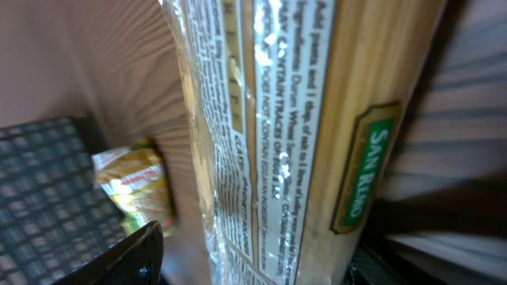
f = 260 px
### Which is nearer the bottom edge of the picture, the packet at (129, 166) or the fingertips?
the fingertips

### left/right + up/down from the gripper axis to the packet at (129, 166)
left: 11cm, down: 4cm

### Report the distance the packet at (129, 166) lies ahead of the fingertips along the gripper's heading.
12cm

